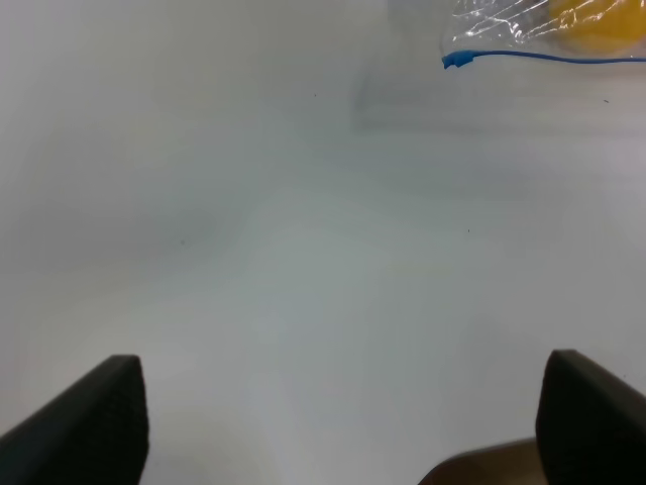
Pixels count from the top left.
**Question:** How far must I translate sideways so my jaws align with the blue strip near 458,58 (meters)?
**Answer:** 0.096 right

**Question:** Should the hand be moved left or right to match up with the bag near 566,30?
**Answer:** right

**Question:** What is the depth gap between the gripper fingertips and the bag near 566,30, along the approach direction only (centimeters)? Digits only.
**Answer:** 39.5

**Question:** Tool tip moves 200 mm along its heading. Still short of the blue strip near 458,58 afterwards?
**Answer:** yes

